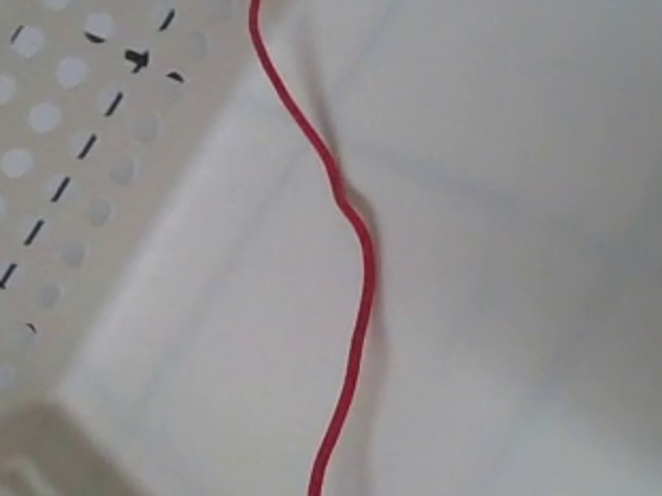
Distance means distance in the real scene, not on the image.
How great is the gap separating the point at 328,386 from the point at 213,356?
0.132 ft

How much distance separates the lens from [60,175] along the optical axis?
0.237 meters

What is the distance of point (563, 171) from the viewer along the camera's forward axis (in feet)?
0.642

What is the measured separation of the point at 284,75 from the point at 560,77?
3.50 inches

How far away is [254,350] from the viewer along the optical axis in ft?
0.732

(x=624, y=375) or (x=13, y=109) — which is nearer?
(x=624, y=375)

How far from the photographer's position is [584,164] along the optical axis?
19.4 cm

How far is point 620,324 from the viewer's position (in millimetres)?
174

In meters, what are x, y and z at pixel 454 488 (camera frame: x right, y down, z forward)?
(0.026, 0.051, 0.178)

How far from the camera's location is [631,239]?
18.0 centimetres

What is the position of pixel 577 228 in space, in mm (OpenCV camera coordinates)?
(54, -4, 188)

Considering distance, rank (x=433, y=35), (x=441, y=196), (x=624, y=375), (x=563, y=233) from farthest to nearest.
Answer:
1. (x=433, y=35)
2. (x=441, y=196)
3. (x=563, y=233)
4. (x=624, y=375)

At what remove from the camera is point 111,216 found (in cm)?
25.2

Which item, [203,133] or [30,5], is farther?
[203,133]

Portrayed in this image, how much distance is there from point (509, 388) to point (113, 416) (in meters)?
0.120

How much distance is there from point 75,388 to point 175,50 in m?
0.107

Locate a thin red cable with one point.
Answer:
[352, 371]

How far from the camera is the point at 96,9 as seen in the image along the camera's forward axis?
0.230m
